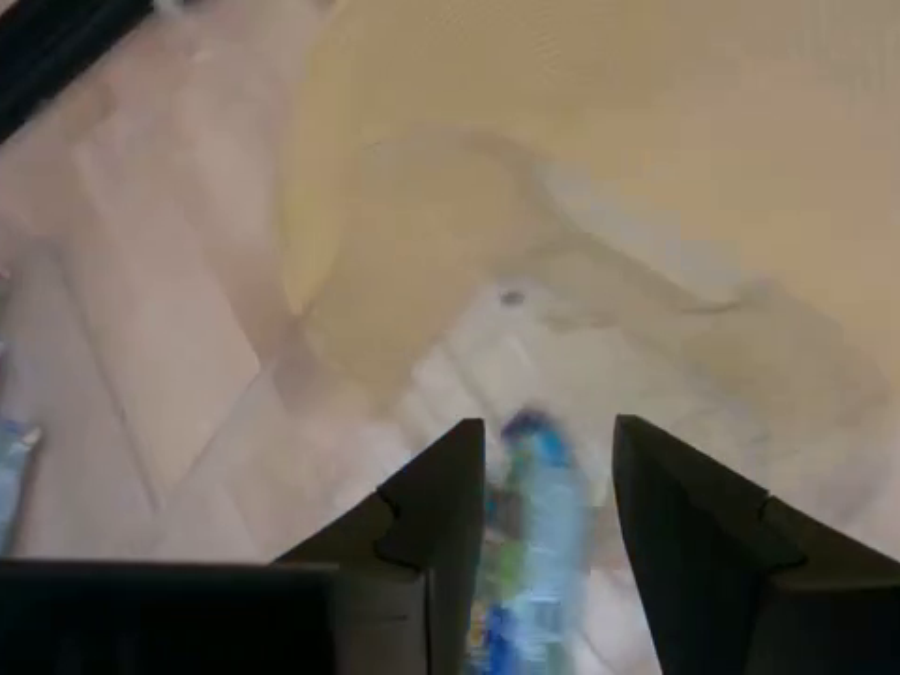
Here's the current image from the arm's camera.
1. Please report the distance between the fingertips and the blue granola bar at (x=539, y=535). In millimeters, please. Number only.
142
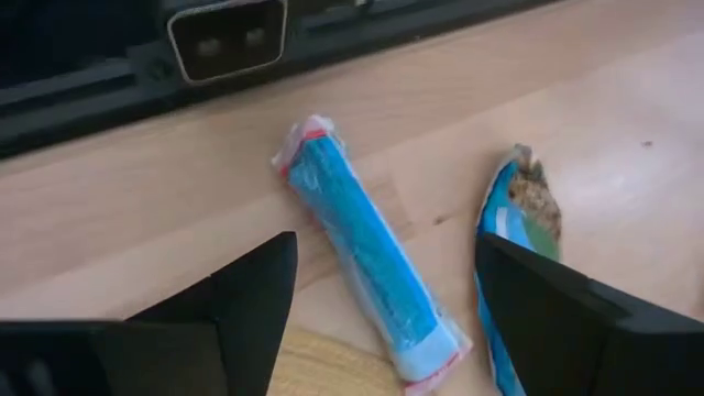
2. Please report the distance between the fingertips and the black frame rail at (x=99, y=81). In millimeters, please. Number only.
137
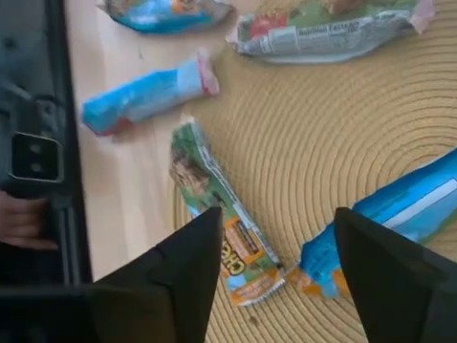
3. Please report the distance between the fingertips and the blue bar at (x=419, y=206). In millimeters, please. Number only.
78
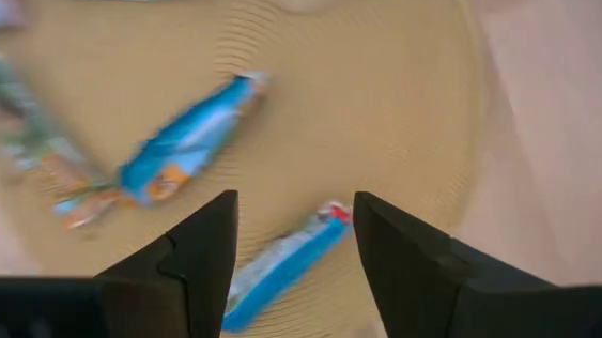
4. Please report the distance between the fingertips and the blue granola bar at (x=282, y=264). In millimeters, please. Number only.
126
